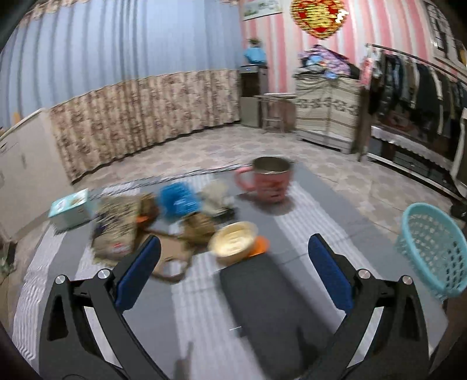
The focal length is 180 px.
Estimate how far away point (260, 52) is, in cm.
224.1
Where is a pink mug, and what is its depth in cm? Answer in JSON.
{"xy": [270, 181], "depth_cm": 29.3}
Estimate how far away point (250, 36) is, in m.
2.30
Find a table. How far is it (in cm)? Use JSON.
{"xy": [302, 273], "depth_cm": 20.0}
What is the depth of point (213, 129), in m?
2.83
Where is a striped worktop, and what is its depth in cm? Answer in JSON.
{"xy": [306, 205], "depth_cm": 31.9}
